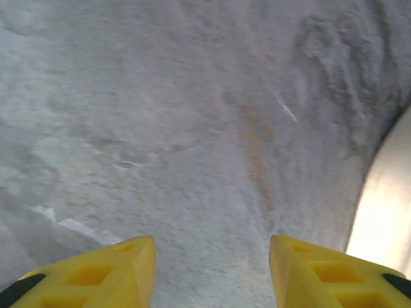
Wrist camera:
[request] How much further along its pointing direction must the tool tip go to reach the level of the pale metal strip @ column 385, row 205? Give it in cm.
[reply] Around 8 cm
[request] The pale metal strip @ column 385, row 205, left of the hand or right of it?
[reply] Right
